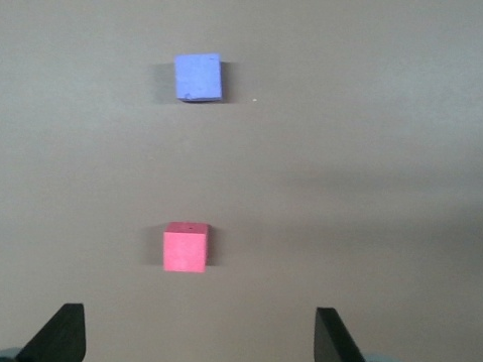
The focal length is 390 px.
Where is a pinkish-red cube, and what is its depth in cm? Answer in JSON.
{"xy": [185, 238], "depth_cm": 56.8}
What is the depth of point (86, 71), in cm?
59.1
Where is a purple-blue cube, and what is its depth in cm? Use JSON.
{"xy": [198, 72], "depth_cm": 53.6}
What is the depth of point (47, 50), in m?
0.59
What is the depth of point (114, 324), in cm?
64.8
